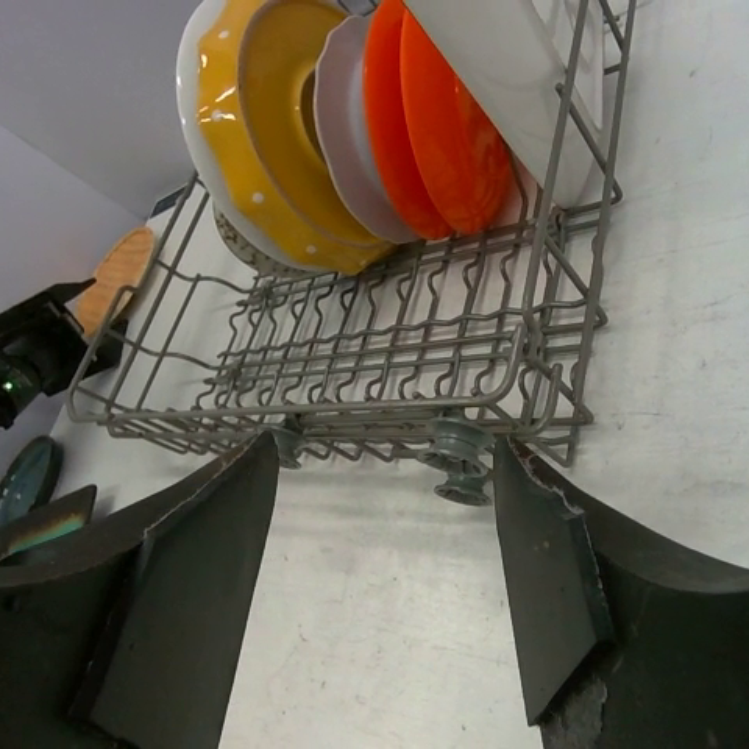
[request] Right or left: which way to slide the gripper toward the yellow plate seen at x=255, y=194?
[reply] left
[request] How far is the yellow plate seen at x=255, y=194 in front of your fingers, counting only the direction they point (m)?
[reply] 0.237 meters
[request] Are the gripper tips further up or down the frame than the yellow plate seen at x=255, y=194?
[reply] down
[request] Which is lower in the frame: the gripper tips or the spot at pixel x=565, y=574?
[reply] the spot at pixel x=565, y=574
